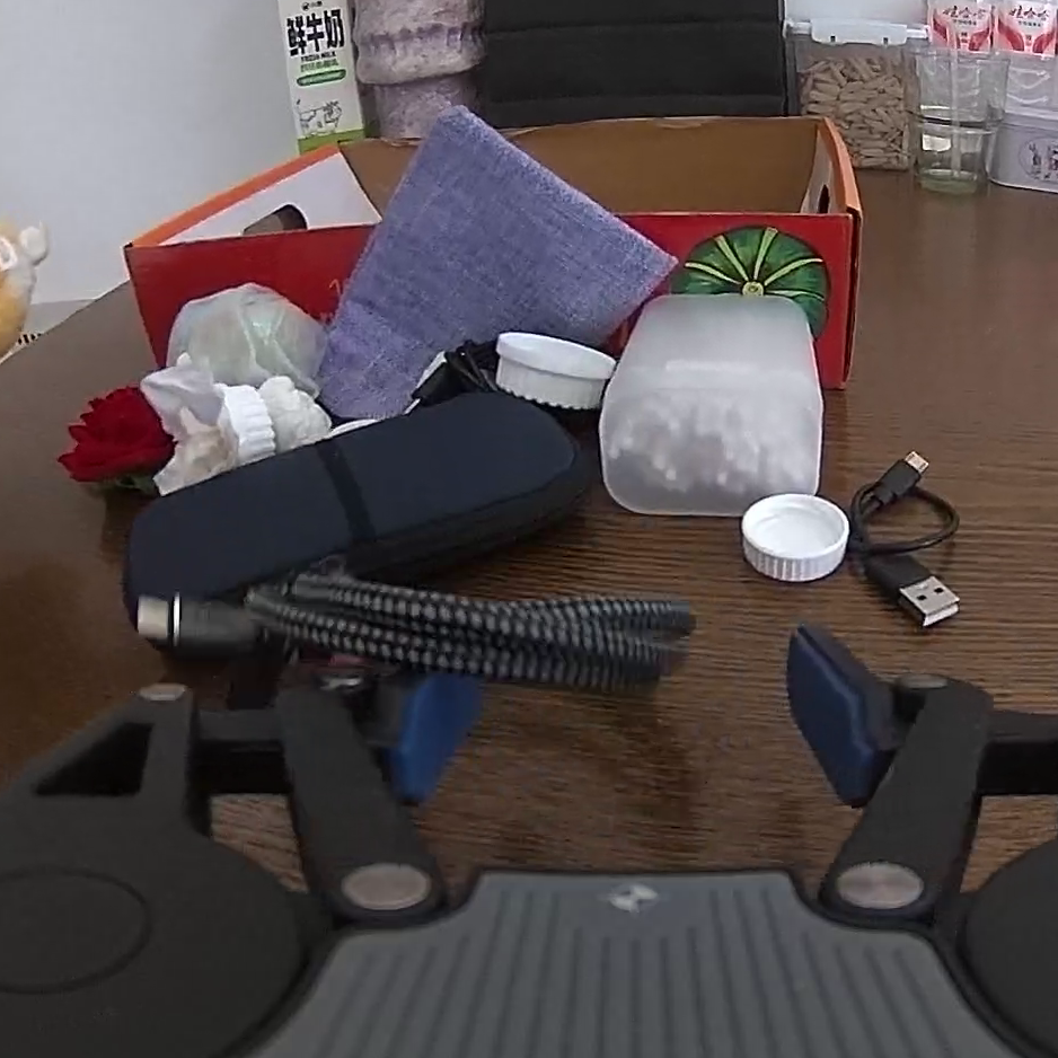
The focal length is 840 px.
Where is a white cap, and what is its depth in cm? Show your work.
Position in the image: (794, 535)
Endpoints: (742, 538), (848, 538)
Apparent size = 848 - 742 = 106 px
Actual size ≈ 3.0 cm
Distance = focal length × actual size / apparent size = 840 × 3.0 / 106 = 23.8 cm
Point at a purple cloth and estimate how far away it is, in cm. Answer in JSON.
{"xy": [487, 245], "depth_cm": 29.3}
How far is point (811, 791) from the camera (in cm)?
16.7
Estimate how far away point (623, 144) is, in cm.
49.8
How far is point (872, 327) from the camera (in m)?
0.371
